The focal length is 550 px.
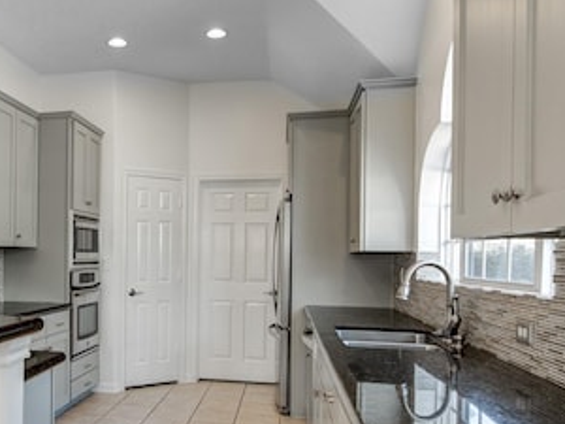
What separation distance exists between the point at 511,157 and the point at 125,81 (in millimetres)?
4225

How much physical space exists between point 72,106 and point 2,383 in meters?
4.14

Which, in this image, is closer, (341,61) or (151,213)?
(341,61)

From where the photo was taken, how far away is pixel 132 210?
194 inches

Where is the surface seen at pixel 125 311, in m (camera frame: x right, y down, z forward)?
(-1.42, 0.90, 4.75)

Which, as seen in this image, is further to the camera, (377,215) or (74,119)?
(74,119)

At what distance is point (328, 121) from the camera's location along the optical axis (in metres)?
4.47

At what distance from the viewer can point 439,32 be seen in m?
2.99

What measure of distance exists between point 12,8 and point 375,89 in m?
2.44

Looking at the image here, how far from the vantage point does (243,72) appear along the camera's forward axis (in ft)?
17.0

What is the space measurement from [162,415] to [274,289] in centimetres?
134

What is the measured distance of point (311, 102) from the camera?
17.7 ft

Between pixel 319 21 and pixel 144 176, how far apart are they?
2241 mm

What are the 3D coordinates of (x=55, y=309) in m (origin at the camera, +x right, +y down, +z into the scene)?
(-1.69, 0.73, 3.82)

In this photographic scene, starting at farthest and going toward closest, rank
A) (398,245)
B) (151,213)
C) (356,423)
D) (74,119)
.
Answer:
(151,213), (74,119), (398,245), (356,423)

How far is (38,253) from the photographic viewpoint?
411cm

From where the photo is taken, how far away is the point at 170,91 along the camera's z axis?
17.4 feet

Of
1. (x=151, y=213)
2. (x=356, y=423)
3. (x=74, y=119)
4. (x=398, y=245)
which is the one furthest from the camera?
(x=151, y=213)

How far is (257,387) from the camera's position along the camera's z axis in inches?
204

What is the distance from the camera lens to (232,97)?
547 centimetres

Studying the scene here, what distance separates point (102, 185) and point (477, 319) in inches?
134

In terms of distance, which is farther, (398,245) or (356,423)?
(398,245)

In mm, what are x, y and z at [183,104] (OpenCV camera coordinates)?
(-989, -1045, 5424)
